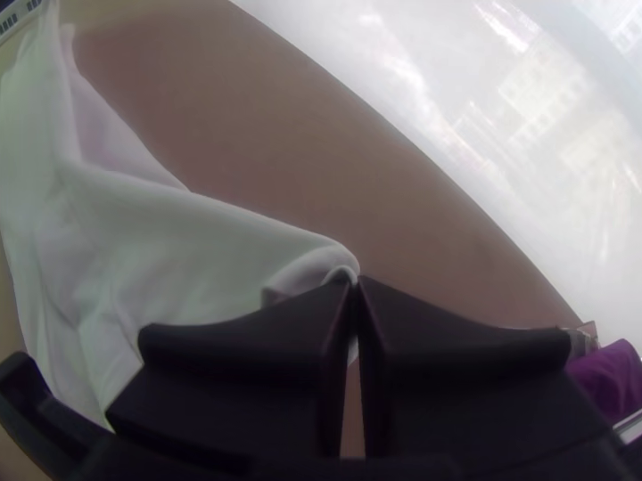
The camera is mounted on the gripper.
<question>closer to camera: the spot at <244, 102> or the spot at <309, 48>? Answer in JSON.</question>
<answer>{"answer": "spot at <244, 102>"}</answer>
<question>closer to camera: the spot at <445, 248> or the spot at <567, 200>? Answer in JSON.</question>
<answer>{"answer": "spot at <445, 248>"}</answer>
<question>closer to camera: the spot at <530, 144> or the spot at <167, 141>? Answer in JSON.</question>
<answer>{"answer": "spot at <167, 141>"}</answer>
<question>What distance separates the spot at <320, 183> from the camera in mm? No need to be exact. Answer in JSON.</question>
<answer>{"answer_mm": 267}</answer>
